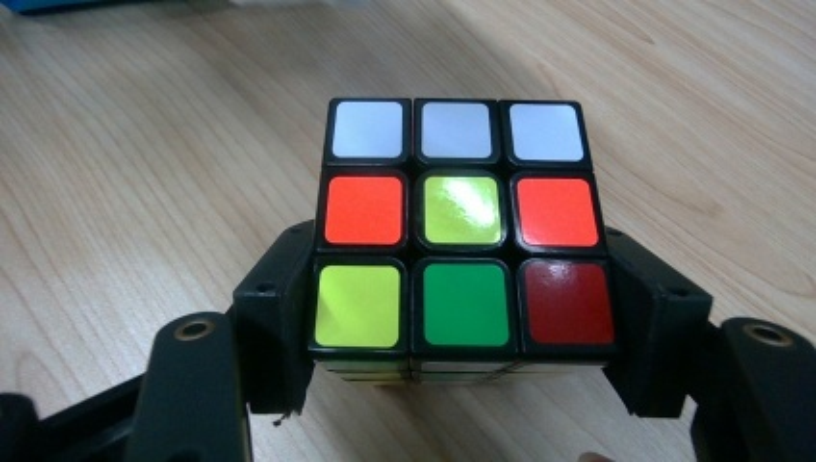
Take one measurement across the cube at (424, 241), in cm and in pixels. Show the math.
Real size: about 4.9 cm
Endpoints: (316, 241), (603, 241)
Size in the image = 603 - 316 = 287 px
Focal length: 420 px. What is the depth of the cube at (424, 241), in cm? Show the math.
Distance = focal length * real size / size in the image = 420 * 4.9 / 287 = 7.2 cm
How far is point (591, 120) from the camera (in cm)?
18.3
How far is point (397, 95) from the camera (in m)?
0.184
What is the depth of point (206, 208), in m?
0.155
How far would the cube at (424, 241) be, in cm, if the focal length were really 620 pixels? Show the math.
Distance = focal length * real size / size in the image = 620 * 4.9 / 287 = 10.6 cm
